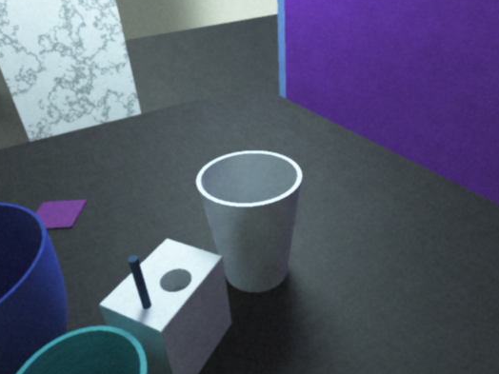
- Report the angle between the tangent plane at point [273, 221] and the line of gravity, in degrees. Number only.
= 7
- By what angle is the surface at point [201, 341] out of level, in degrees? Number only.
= 90
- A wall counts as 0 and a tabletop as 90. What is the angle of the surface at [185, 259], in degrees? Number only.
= 90
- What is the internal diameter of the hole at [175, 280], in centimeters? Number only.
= 2.2
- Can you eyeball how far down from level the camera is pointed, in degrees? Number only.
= 33
